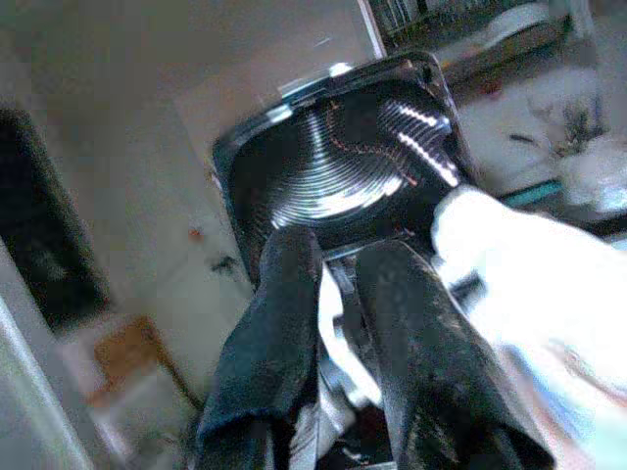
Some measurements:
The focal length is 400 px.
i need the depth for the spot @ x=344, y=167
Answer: 75.4 cm.
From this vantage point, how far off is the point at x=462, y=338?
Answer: 6.1 cm.
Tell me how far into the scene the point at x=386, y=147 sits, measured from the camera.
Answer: 72.9 cm.
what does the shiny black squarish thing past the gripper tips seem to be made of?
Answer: Glossy plastic or metal
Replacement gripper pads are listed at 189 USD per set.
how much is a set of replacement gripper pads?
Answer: A set of replacement gripper pads costs 189 USD.
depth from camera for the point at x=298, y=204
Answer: 78.1 cm.
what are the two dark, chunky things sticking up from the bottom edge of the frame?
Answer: The gripper's fingers
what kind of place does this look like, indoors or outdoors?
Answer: It looks like an indoor room with pale walls and some shelving.
